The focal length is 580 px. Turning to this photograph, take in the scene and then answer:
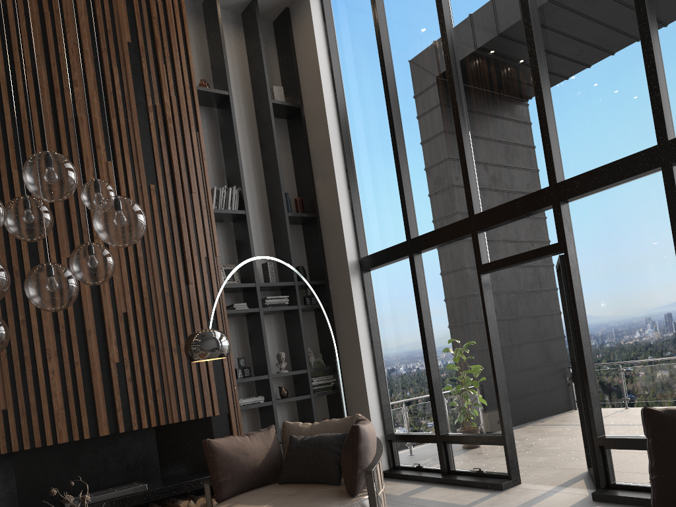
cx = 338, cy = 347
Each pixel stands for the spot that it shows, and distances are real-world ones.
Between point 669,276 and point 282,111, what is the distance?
15.9 ft

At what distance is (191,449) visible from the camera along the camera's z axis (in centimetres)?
580

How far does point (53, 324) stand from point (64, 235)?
2.65ft

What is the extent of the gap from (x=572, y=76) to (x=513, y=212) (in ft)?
3.64

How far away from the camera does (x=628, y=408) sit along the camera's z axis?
4443mm

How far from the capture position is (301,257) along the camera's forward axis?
7.18 meters

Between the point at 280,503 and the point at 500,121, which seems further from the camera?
the point at 500,121

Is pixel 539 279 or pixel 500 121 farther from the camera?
pixel 539 279

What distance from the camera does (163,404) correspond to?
549 centimetres

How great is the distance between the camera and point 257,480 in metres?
4.78

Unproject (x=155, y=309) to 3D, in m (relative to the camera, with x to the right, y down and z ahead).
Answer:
(-1.75, -0.36, 5.53)

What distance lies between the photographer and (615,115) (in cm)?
431

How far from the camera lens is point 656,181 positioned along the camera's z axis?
4124 mm

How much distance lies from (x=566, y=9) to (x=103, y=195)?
388cm

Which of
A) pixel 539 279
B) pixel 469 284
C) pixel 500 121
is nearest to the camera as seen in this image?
pixel 500 121

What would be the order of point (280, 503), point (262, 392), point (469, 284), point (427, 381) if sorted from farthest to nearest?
point (262, 392) > point (427, 381) > point (469, 284) > point (280, 503)

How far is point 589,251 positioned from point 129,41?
4.75m

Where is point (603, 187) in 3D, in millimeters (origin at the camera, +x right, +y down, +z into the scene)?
(1987, -1202, 4331)

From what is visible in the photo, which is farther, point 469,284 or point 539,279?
point 539,279

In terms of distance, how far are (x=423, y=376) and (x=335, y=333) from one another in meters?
1.29

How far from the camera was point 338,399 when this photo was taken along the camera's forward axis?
6972 millimetres

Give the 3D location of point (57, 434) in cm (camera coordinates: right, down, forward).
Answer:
(-238, 73, 491)

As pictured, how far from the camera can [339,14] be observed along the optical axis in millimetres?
6736
